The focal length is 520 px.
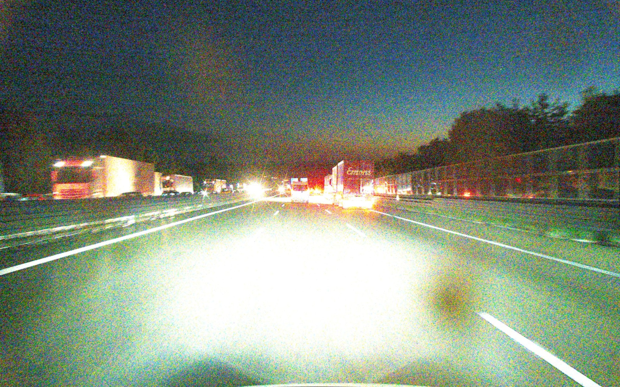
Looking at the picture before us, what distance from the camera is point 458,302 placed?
7363mm

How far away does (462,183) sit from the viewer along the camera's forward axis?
37.3 metres

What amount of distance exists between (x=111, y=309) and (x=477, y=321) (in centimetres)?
459

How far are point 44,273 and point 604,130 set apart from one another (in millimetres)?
21708

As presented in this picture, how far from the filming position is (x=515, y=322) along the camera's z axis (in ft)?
20.5

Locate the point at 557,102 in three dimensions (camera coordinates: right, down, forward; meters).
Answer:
(21.24, -7.37, 45.76)

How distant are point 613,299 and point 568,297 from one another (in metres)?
0.66

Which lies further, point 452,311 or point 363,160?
point 363,160

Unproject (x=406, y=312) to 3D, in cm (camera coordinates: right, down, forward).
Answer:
(118, 150, 672)

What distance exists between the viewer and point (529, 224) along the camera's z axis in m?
22.3

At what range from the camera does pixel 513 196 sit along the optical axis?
28.3m

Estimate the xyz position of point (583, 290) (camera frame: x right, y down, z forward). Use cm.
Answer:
(434, 155, 843)

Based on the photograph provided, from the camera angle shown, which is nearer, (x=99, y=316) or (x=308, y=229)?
(x=99, y=316)

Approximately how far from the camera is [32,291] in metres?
7.73

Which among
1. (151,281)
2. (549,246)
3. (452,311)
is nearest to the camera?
(452,311)

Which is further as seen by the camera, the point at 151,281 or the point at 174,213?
the point at 174,213

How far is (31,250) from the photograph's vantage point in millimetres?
12580

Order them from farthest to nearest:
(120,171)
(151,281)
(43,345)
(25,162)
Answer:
(25,162) → (120,171) → (151,281) → (43,345)

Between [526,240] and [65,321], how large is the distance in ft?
50.5

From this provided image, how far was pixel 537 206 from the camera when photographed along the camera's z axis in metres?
21.8

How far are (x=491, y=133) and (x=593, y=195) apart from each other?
61.6 ft

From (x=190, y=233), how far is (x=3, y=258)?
7405 mm

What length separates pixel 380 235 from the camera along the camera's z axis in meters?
18.9
